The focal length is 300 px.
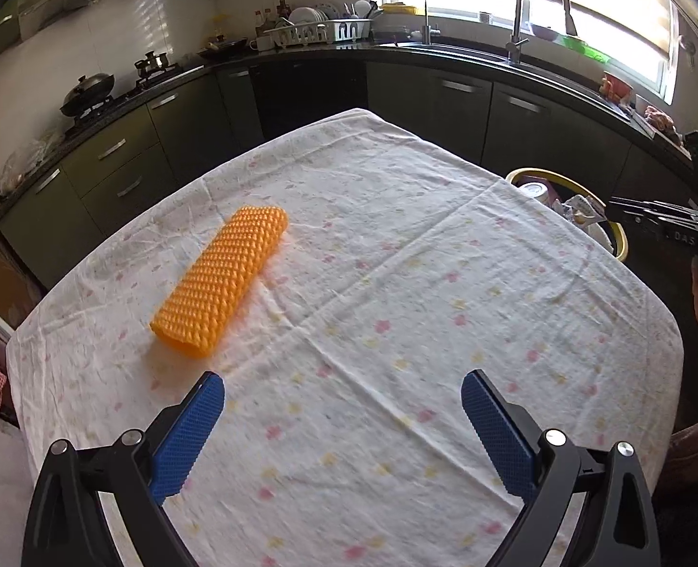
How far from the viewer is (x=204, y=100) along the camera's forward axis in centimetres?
111.5

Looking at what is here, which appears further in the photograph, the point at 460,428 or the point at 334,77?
the point at 334,77

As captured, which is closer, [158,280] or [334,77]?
[158,280]

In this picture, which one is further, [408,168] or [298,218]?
[408,168]

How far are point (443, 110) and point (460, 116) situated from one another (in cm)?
5.4

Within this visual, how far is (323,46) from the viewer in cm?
86.3

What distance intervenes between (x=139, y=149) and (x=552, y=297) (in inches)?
58.26

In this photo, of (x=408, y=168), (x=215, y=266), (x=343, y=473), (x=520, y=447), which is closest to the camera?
(x=520, y=447)

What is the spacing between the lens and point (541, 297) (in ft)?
0.662

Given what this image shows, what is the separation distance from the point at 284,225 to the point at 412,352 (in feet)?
0.481

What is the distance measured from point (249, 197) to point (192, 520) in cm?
30.2

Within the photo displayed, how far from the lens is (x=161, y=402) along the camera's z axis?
0.163 m

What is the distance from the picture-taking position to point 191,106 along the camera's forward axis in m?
1.082

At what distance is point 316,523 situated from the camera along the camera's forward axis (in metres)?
0.119

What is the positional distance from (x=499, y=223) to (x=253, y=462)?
0.284 m

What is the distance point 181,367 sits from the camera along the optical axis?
0.591ft

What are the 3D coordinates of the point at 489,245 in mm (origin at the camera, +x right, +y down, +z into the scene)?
(124, -35, 240)

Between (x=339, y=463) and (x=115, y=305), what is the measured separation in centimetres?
24.6

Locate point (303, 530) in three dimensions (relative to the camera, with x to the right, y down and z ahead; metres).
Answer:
(-0.023, 0.131, 0.116)

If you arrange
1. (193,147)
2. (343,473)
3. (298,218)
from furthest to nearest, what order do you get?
(193,147) → (298,218) → (343,473)

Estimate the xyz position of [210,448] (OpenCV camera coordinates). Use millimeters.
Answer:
(-84, 100, 145)

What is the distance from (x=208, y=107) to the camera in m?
1.156

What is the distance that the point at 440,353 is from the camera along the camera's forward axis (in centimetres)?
18.0
